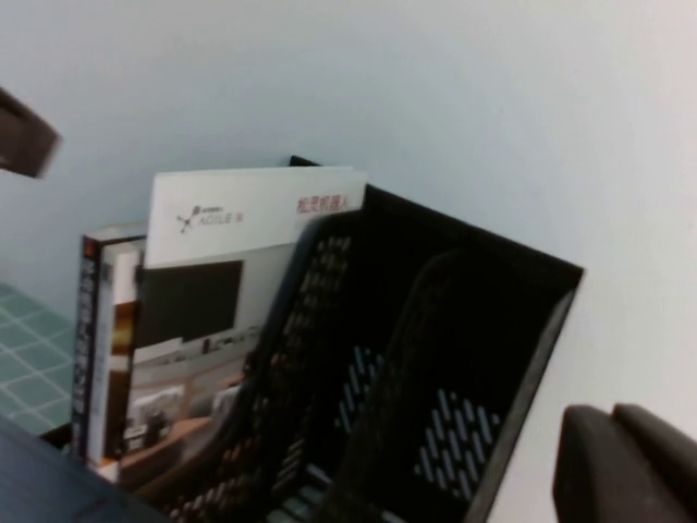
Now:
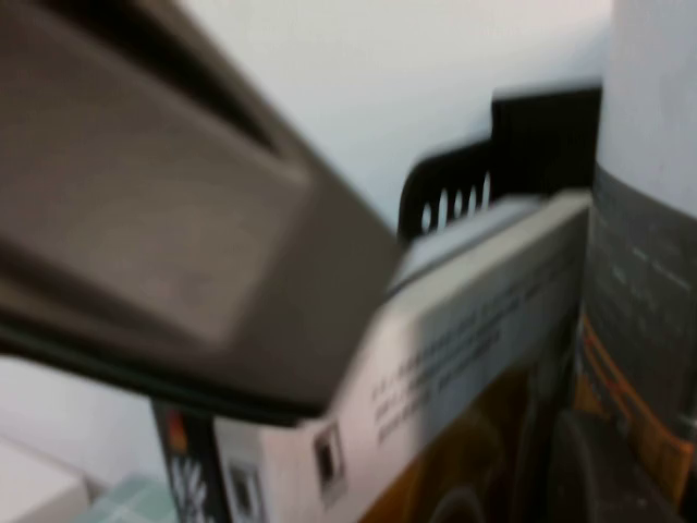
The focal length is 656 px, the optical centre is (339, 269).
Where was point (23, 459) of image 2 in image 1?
out of view
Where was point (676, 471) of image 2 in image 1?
on the gripper
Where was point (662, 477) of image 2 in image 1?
on the gripper
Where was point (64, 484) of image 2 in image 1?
out of view
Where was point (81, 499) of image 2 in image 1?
out of view
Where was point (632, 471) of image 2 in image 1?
on the gripper
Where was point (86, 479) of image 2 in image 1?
out of view
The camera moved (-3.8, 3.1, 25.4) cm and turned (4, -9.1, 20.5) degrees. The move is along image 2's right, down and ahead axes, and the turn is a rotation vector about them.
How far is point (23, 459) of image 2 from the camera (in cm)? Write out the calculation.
Same point in image 1: out of view, so can't triangulate
Estimated depth: about 77.4 cm
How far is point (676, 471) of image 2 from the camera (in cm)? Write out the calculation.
Same point in image 1: it moves with the camera, so can't triangulate
Estimated depth: about 9.2 cm
